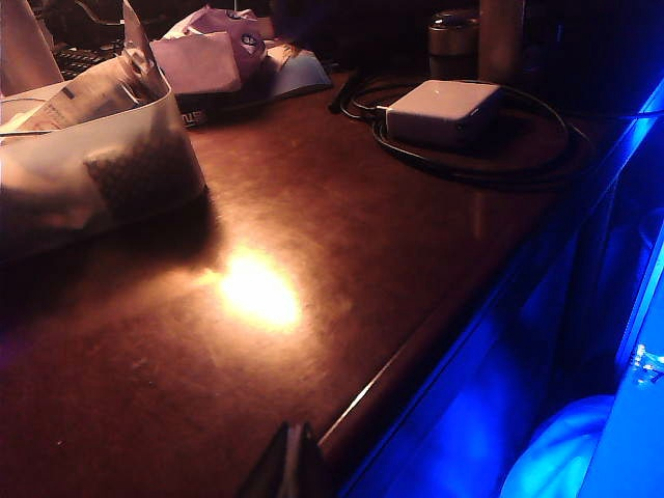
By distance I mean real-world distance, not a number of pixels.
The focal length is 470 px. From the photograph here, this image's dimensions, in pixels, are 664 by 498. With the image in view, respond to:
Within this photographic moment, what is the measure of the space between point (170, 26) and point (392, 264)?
0.806m

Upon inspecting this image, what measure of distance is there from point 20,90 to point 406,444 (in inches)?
20.87

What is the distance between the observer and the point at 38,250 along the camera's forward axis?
0.362m

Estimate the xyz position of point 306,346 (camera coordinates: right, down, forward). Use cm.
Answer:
(-1.7, 5.2, 24.9)

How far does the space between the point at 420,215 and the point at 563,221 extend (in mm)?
105

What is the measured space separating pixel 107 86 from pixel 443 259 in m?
0.283

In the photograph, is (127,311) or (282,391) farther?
(127,311)

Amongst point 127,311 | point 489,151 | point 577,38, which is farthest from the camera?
point 577,38

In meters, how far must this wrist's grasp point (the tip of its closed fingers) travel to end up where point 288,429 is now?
0.117

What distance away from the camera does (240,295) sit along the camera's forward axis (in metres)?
0.290

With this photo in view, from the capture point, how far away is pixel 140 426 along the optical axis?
22.4 centimetres

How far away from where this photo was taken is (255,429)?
0.704 feet

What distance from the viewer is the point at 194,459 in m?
0.207

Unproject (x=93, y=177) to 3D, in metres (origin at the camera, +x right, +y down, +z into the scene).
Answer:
(-0.182, -0.052, 0.354)

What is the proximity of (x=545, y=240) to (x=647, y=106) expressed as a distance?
0.213 metres

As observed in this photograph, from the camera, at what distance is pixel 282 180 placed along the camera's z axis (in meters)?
0.406

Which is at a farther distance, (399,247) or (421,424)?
(399,247)

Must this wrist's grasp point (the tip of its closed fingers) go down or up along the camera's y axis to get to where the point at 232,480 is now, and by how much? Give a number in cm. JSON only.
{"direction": "down", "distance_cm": 6.0}

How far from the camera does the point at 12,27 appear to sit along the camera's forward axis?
0.473m

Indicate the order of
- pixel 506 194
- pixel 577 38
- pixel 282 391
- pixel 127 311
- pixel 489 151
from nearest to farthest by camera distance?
pixel 282 391 < pixel 127 311 < pixel 506 194 < pixel 489 151 < pixel 577 38

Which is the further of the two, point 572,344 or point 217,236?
point 572,344

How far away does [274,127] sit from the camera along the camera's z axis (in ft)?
1.661

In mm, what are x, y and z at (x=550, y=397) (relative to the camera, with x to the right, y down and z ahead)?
(442, 313, 986)

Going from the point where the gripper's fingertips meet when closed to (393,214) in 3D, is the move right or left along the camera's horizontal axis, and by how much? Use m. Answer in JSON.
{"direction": "right", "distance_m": 0.049}

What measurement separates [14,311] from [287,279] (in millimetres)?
182

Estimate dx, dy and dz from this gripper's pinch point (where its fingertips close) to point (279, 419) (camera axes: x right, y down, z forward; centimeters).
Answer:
(-1.8, 4.2, 12.1)

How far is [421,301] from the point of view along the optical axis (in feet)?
0.872
